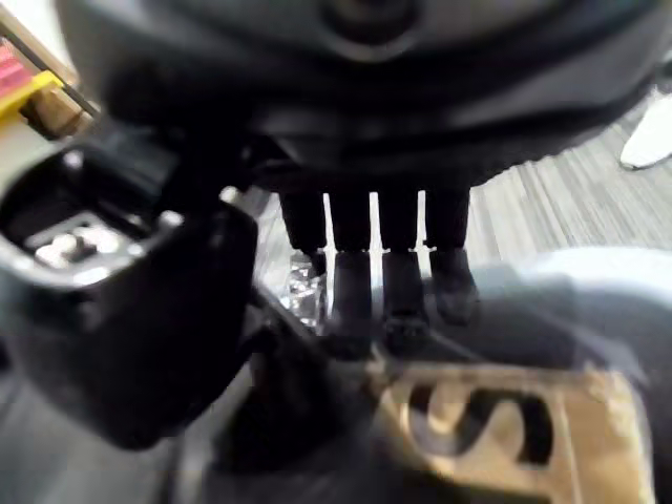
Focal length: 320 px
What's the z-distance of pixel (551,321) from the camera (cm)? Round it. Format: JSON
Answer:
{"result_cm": 12}
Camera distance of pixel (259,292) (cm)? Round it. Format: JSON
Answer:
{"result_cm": 11}
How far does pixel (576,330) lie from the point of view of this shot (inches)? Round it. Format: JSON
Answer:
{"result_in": 4}
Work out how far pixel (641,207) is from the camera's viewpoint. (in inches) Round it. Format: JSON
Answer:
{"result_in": 26}
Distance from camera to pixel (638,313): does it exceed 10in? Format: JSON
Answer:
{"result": false}
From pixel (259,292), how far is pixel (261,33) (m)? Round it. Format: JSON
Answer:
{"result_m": 0.08}
